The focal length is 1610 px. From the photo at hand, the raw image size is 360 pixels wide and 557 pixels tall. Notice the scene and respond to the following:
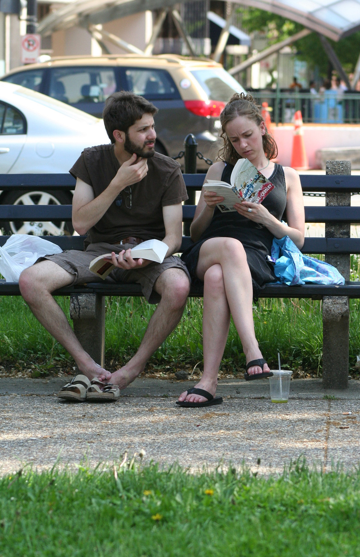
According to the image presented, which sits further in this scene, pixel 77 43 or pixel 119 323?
pixel 77 43

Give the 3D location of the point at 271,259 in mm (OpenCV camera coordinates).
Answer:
(473, -96, 8307)

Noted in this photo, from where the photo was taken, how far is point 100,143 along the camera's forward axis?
15.9 m

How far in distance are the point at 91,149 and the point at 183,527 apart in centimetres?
423

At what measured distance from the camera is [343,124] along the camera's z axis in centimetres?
3989

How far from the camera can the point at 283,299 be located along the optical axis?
10652mm

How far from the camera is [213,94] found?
2519 centimetres

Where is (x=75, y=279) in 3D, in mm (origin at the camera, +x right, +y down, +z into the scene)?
(-531, 3, 8201)

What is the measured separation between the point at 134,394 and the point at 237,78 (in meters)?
61.8

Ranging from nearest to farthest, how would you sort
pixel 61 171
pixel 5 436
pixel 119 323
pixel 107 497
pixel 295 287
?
1. pixel 107 497
2. pixel 5 436
3. pixel 295 287
4. pixel 119 323
5. pixel 61 171

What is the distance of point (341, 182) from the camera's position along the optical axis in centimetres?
888

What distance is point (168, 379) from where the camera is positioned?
901 centimetres

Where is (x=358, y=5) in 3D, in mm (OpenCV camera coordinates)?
(5361, -8185, 48335)

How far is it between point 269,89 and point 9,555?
4209cm

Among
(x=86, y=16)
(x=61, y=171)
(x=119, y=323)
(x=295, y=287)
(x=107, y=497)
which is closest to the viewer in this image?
(x=107, y=497)

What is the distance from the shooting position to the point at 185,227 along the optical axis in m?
11.6

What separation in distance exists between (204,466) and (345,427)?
4.44 feet

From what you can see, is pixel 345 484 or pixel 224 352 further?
pixel 224 352

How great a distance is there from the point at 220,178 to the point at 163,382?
1.16 metres

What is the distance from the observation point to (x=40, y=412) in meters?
7.51

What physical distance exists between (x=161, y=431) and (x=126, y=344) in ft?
8.62

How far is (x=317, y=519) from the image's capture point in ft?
15.7
